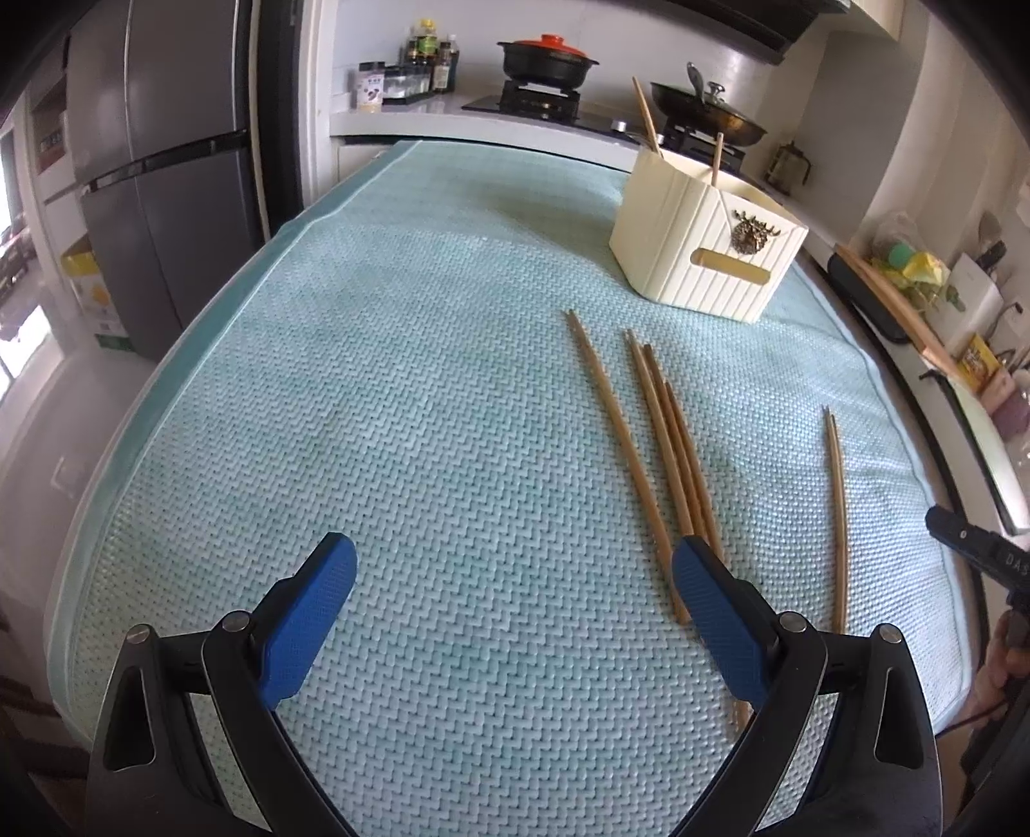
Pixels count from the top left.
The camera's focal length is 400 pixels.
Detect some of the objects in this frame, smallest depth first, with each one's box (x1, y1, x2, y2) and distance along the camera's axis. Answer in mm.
wooden chopstick: [567, 310, 689, 624], 196 mm
wooden chopstick: [665, 381, 728, 567], 199 mm
wooden chopstick: [626, 330, 693, 536], 267 mm
white plastic box: [610, 147, 808, 323], 292 mm
black pot: [651, 82, 766, 147], 651 mm
gas stove: [463, 80, 744, 174], 713 mm
glass kettle: [764, 140, 812, 196], 839 mm

